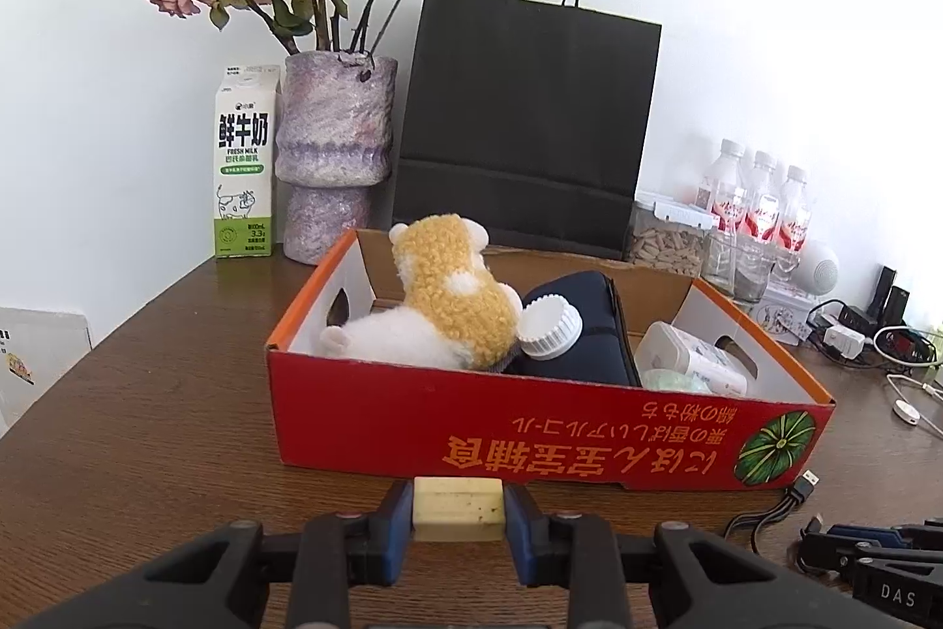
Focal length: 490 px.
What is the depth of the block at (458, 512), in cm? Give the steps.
Actual size ≈ 1.8 cm
Edge pixels: (458, 477), (458, 542)
Size in the image = 542 - 477 = 65 px
Depth = focal length × actual size / size in the image = 490 × 1.8 / 65 = 13.6 cm
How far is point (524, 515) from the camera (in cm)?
10.9
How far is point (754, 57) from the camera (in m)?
0.47
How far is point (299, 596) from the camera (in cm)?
6.8
